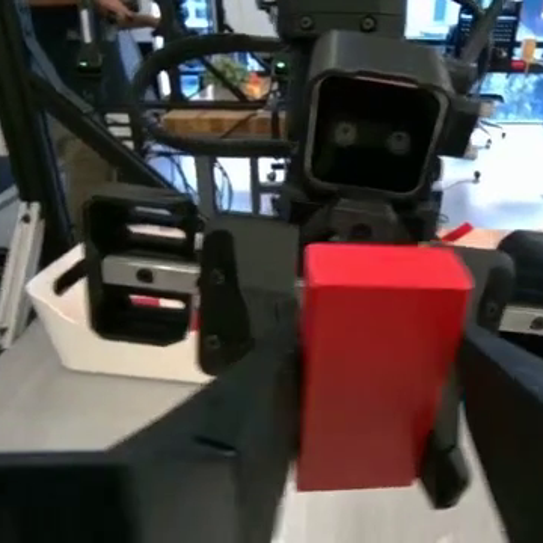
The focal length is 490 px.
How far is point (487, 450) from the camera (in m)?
0.10
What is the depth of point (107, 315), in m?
0.18
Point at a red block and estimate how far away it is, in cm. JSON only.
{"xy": [386, 291], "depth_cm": 9.0}
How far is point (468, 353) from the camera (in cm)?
10.2
